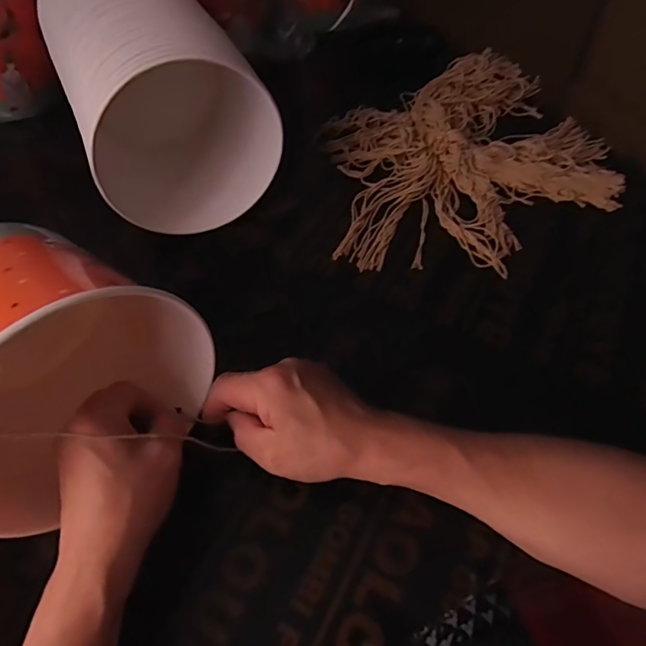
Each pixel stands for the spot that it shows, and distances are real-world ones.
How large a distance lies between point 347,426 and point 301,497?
7.6cm

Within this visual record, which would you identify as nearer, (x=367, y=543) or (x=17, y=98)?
(x=367, y=543)

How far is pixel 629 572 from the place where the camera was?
270 millimetres

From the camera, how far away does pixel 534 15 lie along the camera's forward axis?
51.67 inches

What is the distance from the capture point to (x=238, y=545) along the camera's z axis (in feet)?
1.042

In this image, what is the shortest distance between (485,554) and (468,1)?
161.4 cm

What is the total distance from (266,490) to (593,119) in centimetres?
121.0

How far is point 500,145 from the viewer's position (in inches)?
20.50

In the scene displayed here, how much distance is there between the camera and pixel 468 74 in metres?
0.588

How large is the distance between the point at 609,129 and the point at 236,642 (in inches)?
49.07

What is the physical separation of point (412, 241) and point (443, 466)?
0.242 metres

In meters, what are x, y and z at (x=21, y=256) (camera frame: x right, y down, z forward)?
(-0.172, -0.038, 0.277)

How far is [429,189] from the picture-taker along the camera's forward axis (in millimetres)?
507

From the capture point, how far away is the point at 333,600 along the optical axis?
30.0 cm

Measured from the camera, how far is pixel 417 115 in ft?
1.818

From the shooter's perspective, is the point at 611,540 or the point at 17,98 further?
the point at 17,98

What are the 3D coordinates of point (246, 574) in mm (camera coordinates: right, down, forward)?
(-49, 159, 308)

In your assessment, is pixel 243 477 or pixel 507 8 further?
pixel 507 8

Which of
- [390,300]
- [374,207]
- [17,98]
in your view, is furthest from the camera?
[17,98]

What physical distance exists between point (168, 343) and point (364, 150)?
0.321m

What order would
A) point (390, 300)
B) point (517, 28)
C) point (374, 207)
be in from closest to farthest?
point (390, 300), point (374, 207), point (517, 28)

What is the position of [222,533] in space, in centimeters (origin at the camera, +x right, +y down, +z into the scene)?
(-6.7, 13.9, 32.2)

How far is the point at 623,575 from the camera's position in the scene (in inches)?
10.71
